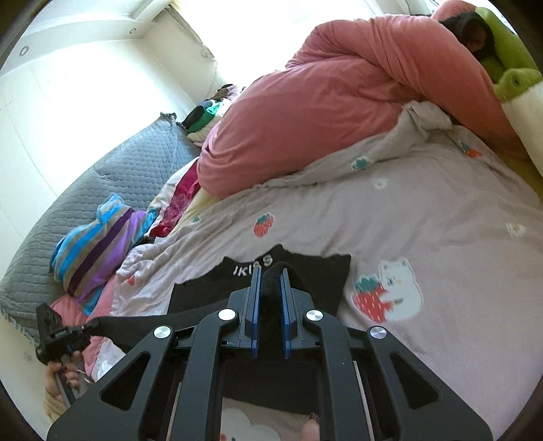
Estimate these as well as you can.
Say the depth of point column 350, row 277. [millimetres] 268 mm.
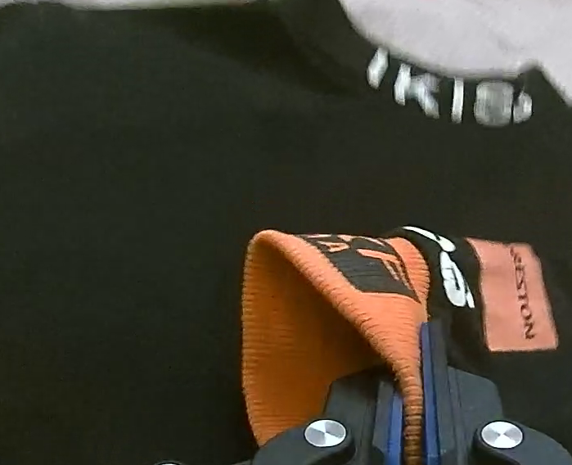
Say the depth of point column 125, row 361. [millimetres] 136 mm.
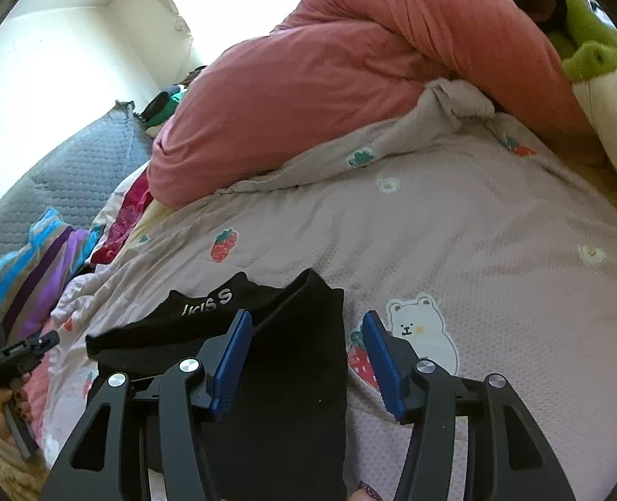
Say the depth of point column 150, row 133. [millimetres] 1516 mm.
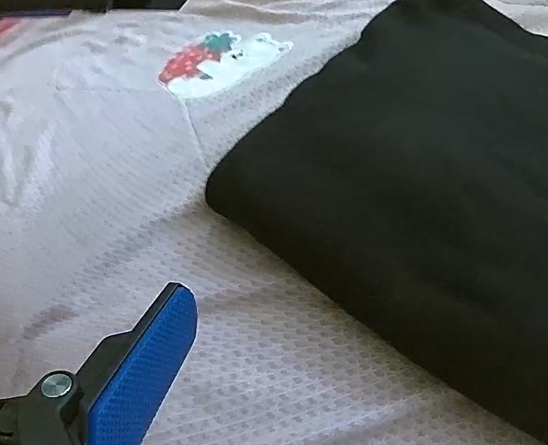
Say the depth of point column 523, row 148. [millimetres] 181 mm.
